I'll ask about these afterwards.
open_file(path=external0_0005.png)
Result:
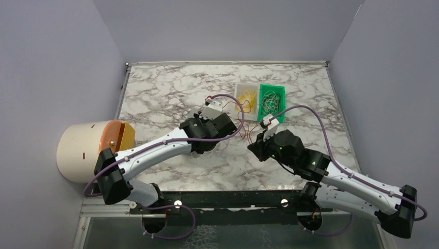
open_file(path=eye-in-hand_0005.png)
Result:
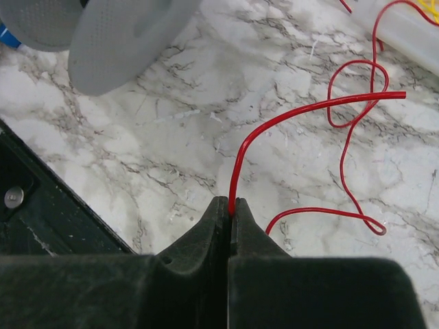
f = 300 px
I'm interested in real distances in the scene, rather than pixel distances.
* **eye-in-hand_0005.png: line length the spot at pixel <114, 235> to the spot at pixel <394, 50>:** 14.5 inches
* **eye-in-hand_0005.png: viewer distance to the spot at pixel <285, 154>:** 12.2 inches
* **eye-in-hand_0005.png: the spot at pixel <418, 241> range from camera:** 10.0 inches
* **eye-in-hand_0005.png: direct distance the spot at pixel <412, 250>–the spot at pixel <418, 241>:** 0.4 inches
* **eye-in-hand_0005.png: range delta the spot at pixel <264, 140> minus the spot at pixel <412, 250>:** 2.6 inches
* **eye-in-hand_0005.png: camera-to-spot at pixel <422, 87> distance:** 11.0 inches
